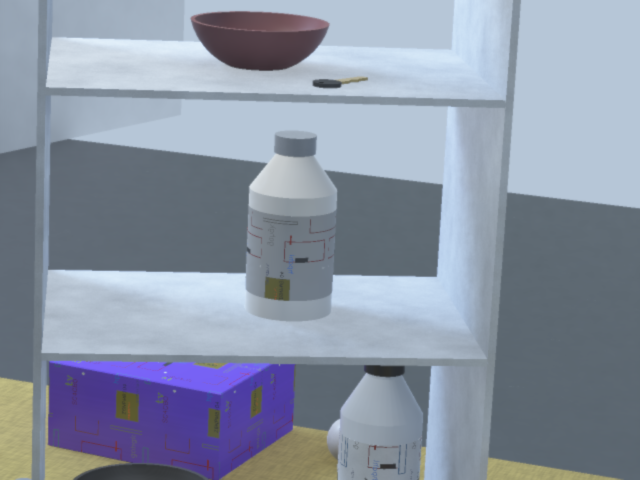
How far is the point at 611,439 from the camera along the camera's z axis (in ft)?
12.919

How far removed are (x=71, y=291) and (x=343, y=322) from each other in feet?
0.674

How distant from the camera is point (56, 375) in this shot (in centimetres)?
170.7

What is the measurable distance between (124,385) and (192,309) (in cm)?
22.1

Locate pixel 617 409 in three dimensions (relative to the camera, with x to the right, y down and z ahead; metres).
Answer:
(0.594, 0.339, 4.116)

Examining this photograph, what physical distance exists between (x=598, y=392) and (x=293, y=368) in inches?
99.33

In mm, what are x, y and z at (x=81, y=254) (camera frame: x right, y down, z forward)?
(-590, 36, 5095)

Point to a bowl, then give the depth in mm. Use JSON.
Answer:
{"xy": [257, 43], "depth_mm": 1395}

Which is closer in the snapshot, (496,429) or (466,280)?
(466,280)

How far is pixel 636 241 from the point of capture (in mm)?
5506

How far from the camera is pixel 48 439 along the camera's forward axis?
1.723m

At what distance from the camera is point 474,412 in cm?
144.1

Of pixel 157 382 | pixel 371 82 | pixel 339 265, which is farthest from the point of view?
pixel 339 265

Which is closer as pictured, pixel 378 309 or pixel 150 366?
pixel 378 309

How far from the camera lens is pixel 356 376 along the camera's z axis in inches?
167.07

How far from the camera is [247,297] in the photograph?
1.482 metres

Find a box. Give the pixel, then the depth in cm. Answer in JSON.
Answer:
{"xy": [170, 411], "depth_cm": 166.8}

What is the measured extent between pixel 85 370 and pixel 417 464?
32.7cm

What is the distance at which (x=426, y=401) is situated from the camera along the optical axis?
4.107 m
